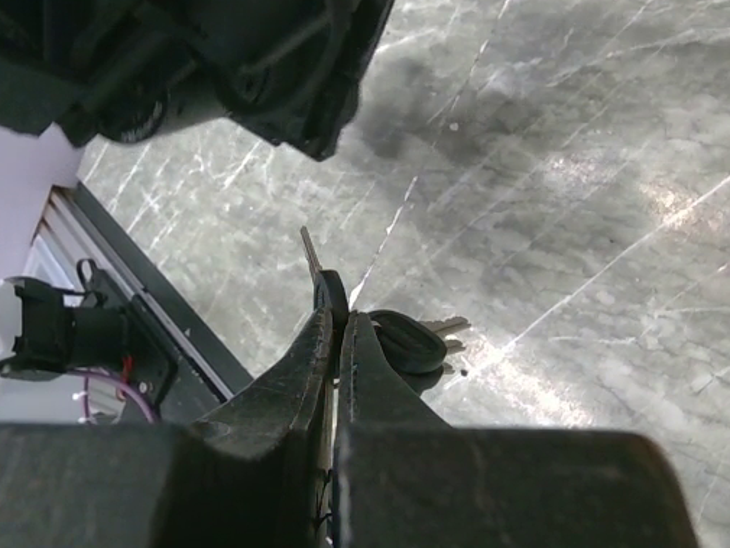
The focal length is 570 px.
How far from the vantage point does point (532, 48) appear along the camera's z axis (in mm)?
354

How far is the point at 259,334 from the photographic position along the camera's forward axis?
0.484 meters

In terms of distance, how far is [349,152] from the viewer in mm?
443

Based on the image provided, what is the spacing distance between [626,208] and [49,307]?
496mm

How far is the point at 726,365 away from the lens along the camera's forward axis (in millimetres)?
274

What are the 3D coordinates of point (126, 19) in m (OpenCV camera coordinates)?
(-0.076, -0.081, 0.175)

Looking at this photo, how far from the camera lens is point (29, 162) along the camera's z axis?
28.93 inches

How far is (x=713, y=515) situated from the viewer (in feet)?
0.893

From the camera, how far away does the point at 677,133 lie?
0.298 meters

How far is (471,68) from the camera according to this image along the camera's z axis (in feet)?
1.249

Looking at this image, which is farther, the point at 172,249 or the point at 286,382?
the point at 172,249

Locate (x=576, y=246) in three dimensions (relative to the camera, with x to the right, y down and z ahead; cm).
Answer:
(12.1, -1.6, 32.5)

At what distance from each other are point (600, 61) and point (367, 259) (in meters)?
0.200

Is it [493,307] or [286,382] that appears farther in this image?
[493,307]

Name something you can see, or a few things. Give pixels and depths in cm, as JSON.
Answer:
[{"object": "spare key", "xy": [412, 339], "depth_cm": 16.6}]

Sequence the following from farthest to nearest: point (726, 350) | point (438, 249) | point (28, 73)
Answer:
1. point (438, 249)
2. point (726, 350)
3. point (28, 73)

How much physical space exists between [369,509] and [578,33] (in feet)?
1.204

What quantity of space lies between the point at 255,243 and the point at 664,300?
0.329 m
